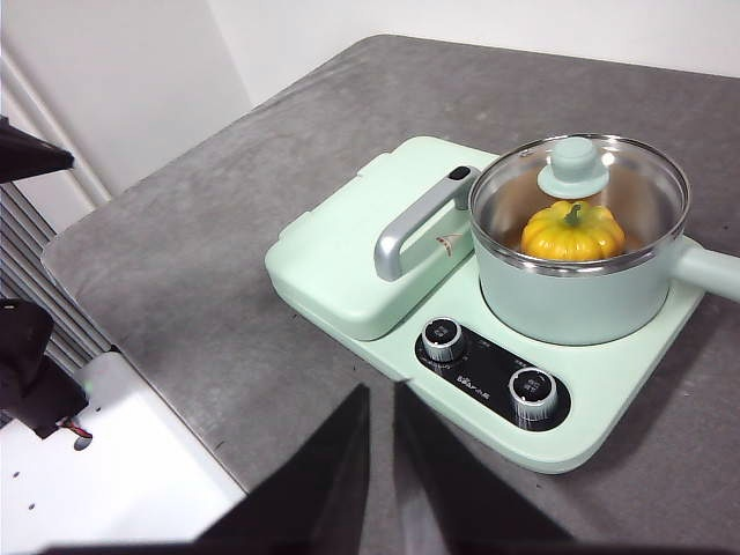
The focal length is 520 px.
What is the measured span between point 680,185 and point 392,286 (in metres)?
0.233

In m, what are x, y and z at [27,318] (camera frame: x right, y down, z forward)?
(-0.334, 0.041, 0.496)

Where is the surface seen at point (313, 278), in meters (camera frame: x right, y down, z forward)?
(-0.061, 0.002, 0.488)

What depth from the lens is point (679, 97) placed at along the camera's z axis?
2.284 ft

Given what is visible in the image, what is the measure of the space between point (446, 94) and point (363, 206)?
0.399 m

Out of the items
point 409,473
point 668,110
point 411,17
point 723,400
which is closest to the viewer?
point 409,473

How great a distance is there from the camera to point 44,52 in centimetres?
125.2

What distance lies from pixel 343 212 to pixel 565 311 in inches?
10.08

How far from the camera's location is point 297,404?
1.638ft

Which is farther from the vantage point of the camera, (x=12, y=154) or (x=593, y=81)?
(x=593, y=81)

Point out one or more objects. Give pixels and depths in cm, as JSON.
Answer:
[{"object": "closed lid", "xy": [577, 174], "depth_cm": 36.9}, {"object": "pumpkin", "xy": [572, 231], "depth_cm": 42.7}]

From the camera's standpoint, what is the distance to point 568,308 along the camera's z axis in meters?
0.382

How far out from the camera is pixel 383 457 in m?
0.441

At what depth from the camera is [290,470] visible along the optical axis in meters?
0.083

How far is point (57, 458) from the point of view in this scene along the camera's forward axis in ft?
1.704

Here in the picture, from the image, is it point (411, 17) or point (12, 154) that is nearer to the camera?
point (12, 154)

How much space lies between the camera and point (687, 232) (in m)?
0.535

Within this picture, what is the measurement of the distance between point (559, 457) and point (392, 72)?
0.782m
